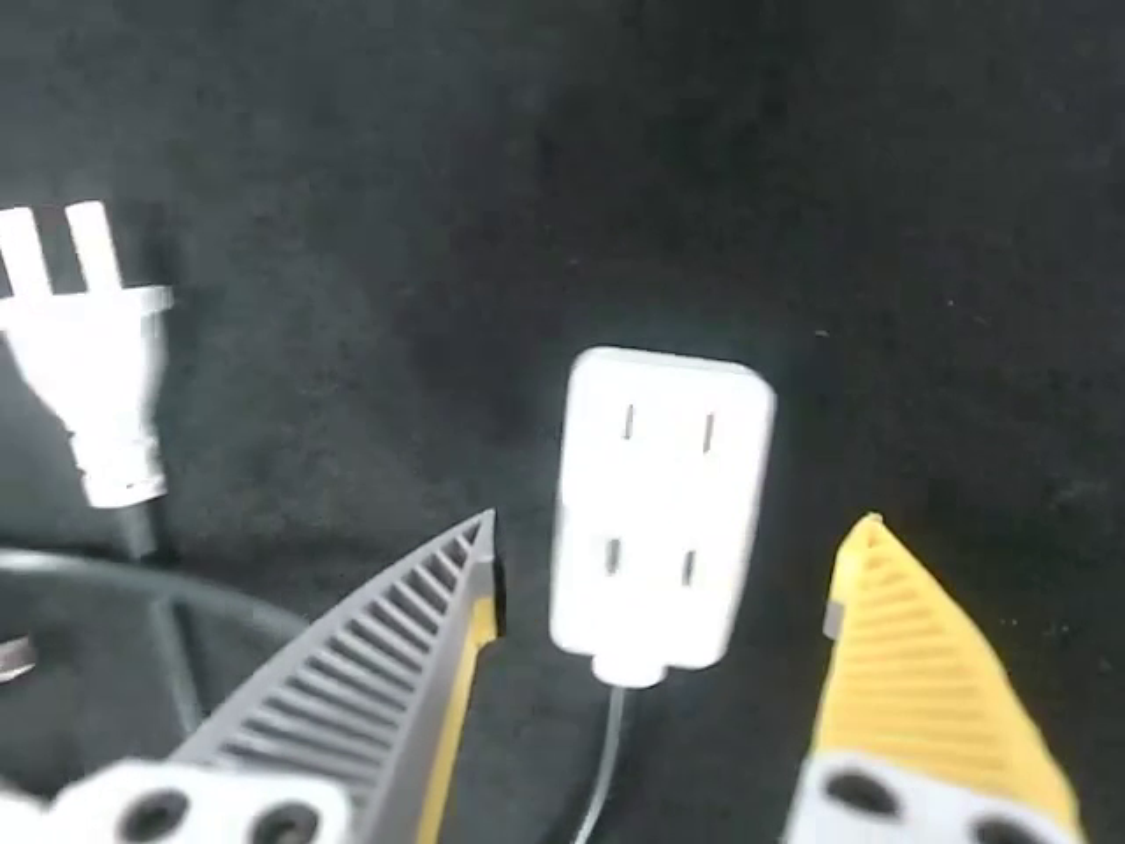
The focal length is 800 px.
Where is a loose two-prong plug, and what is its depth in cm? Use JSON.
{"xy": [87, 378], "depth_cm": 13.9}
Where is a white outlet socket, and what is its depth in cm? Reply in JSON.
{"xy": [663, 510], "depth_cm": 13.4}
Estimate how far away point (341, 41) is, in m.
0.137
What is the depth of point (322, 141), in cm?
14.0
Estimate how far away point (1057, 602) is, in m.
0.144
